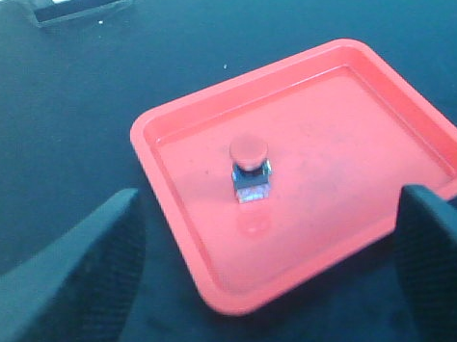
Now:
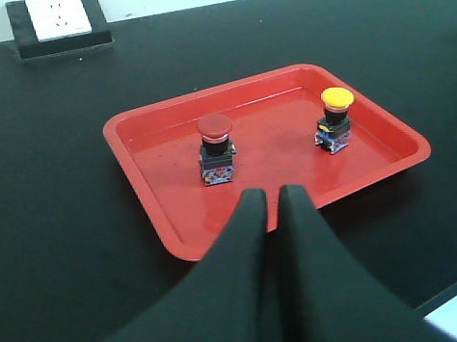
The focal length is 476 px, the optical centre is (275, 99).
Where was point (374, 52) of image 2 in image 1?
[425, 11]
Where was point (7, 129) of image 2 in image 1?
[30, 120]
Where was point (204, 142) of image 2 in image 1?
[238, 167]
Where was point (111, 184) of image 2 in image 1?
[141, 198]
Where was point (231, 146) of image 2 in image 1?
[266, 167]
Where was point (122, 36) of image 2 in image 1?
out of view
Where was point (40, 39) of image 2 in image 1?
[54, 0]
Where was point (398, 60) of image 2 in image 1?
[453, 22]
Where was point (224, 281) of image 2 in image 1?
on the gripper
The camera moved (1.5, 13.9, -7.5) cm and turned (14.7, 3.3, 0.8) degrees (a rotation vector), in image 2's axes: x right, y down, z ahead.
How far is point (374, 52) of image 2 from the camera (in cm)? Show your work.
Same point in image 1: (425, 11)
Lens distortion: small
Corrected for the turn = (425, 11) rotated by (-14.7, -3.3, -0.8) degrees = (393, 133)
Shift in y = 133 − 52 = 81 px
Pixels from centre = 133 − 99 = 34 px
Depth = (focal length × move down − pixels from centre × move ahead) ÷ shift = (476 × 13.9 − 34 × (-7.5)) ÷ 81 = (6616.4 − (-255)) ÷ 81 = 6871.4 ÷ 81 = 84.8 cm
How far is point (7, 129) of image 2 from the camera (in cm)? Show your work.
Same point in image 1: (30, 120)
Lens distortion: small
Corrected for the turn = (30, 120) rotated by (-14.7, -3.3, -0.8) degrees = (-18, 254)
Shift in y = 254 − 129 = 125 px
Pixels from centre = 254 − 99 = 155 px
Depth = (focal length × move down − pixels from centre × move ahead) ÷ shift = (476 × 13.9 − 155 × (-7.5)) ÷ 125 = (6616.4 − (-1162.5)) ÷ 125 = 7778.9 ÷ 125 = 62.2 cm
